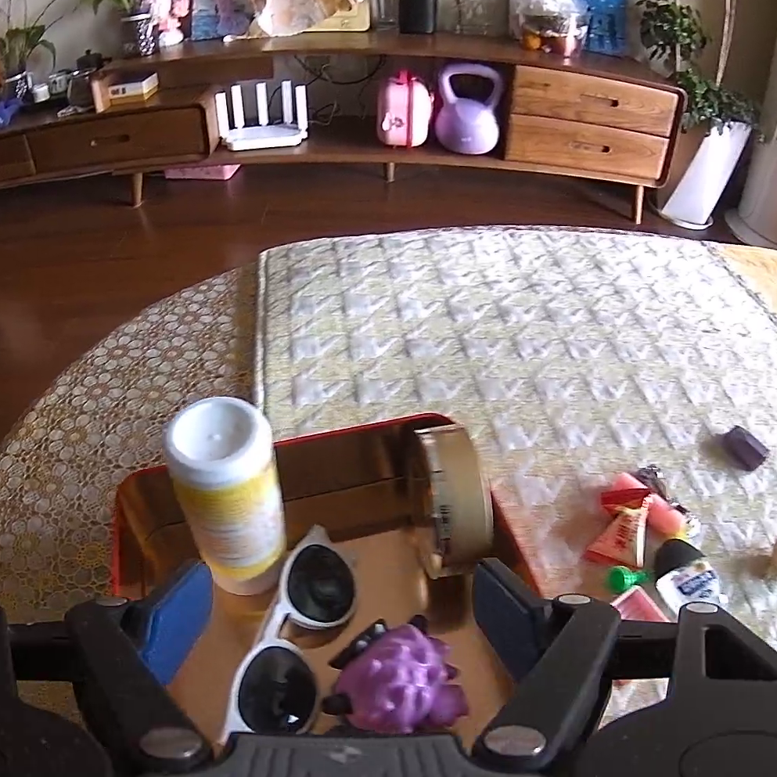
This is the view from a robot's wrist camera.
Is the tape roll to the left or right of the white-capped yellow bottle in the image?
Right.
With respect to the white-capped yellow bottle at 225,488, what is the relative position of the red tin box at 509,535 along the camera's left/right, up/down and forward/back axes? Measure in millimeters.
Right by 122 millimetres, down by 25 millimetres, forward by 30 millimetres.
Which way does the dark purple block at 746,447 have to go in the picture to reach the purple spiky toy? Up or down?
Down.
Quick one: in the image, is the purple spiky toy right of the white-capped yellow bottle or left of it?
Right.
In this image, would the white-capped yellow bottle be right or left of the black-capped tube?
Left.
